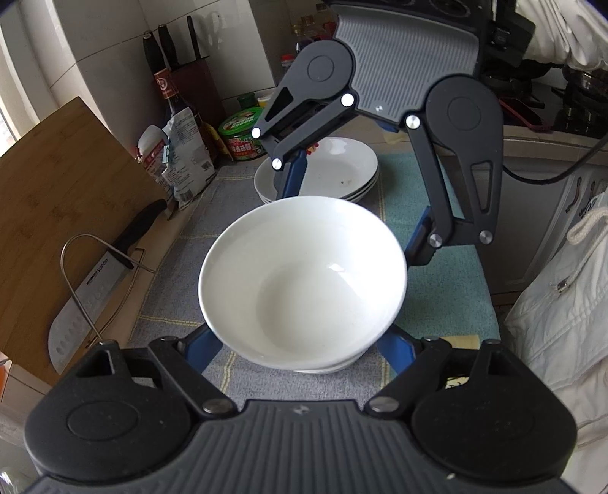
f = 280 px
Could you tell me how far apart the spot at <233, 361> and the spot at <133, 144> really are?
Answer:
46.0 cm
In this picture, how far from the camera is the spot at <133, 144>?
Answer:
46.0 cm
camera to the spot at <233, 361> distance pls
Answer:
27.3 cm
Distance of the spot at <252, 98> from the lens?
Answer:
55.0 cm
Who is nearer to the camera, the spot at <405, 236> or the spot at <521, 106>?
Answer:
the spot at <405, 236>
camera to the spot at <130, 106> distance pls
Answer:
43.8 cm
